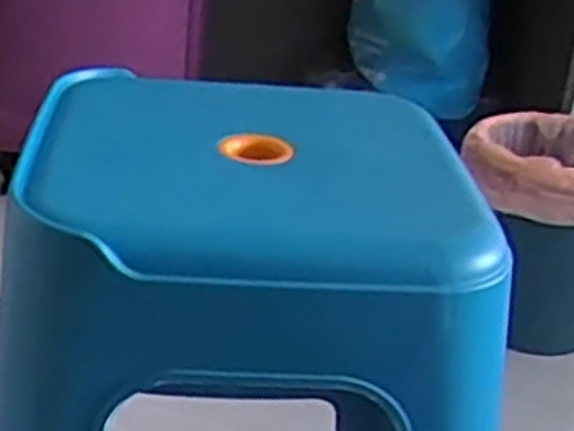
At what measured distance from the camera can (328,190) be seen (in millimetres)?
616

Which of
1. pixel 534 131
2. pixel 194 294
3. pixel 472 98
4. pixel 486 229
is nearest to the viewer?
pixel 194 294

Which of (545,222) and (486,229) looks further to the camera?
(545,222)

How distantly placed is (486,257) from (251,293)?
13.8 cm

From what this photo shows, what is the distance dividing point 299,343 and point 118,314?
0.097 meters

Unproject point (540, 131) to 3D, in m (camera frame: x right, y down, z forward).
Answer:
(0.367, -0.122, 1.448)

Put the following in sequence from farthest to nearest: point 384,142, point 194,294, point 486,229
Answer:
point 384,142 > point 486,229 > point 194,294

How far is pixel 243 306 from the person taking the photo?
51.7 cm

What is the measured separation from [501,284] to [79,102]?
0.334 metres

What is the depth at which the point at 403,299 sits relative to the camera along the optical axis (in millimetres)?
524

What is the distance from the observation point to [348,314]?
524mm

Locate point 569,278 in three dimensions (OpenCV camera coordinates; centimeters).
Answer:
(37.8, 8.4, 134.0)

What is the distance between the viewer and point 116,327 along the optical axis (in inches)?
20.43

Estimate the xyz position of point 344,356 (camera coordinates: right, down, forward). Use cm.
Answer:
(3.1, 7.7, 53.9)

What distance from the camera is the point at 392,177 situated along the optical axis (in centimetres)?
63.9

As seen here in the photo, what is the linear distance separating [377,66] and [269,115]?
1078 millimetres

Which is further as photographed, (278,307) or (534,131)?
(534,131)

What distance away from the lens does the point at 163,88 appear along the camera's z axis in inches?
28.77

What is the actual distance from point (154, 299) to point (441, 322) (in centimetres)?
15.7

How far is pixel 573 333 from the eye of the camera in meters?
1.422

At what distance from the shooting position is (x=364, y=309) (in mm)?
524

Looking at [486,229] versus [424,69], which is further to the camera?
[424,69]

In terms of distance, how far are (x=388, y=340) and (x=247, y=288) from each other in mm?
85
